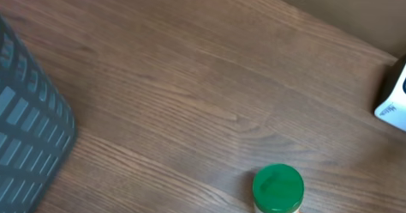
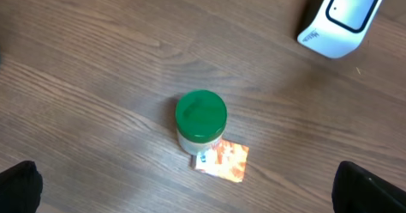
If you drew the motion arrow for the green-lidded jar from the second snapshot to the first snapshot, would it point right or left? Right.
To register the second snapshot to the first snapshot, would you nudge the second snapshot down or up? Down.
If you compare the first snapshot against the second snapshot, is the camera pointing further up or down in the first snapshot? Up.
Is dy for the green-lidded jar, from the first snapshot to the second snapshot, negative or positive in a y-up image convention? Positive.
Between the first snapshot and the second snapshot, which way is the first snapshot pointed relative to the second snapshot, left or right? Left.
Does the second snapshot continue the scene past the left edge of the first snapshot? No.
